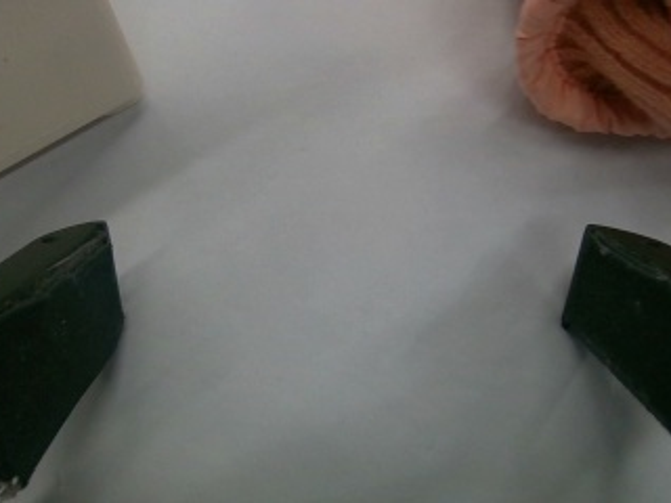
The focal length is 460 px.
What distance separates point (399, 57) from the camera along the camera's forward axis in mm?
127

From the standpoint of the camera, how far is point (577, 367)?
89 mm

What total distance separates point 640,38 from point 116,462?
13.9 cm

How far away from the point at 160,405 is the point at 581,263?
83 mm

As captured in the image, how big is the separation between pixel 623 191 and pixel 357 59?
7.6 centimetres

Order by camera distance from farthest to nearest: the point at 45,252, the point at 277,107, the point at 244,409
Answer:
the point at 277,107 > the point at 244,409 > the point at 45,252

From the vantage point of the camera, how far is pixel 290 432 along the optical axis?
0.287 ft

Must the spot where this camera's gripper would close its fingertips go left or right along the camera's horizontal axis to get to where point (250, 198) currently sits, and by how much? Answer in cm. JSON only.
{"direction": "left", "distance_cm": 2.4}

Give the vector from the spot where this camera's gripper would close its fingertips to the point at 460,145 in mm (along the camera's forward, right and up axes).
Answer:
(5, 27, 29)

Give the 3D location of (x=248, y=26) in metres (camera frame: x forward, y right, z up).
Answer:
(0.128, -0.025, 0.064)

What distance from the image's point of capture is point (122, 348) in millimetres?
83

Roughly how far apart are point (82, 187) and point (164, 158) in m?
0.02

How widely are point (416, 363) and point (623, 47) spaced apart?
8.2 cm

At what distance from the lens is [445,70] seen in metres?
0.13

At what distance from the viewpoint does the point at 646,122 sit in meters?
0.11

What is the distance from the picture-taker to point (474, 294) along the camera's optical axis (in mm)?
102

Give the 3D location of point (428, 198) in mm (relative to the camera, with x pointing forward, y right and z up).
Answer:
(110, 22, 13)

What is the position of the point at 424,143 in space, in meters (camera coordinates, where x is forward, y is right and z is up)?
(0.116, 0.022, 0.027)

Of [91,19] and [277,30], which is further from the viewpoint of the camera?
[277,30]

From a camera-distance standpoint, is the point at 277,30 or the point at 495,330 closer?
the point at 495,330

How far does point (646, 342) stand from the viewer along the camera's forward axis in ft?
0.24

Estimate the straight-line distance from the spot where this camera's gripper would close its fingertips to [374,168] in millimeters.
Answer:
23

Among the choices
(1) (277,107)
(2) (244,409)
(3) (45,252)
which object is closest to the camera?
(3) (45,252)

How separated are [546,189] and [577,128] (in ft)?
0.06

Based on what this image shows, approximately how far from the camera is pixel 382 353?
0.10 metres

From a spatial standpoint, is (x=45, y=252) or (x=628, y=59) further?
(x=628, y=59)

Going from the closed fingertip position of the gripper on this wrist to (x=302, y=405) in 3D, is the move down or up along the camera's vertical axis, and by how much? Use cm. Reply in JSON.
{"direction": "down", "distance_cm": 2.8}
